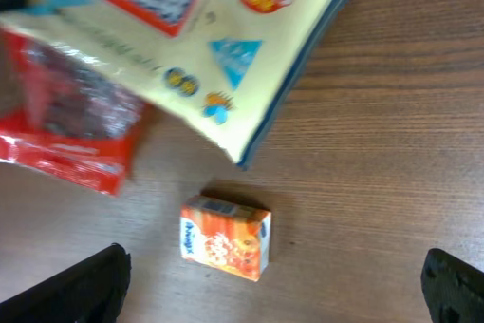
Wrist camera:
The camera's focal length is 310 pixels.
Looking at the orange box, how wide is it? No need to be exact.
Answer: 3 inches
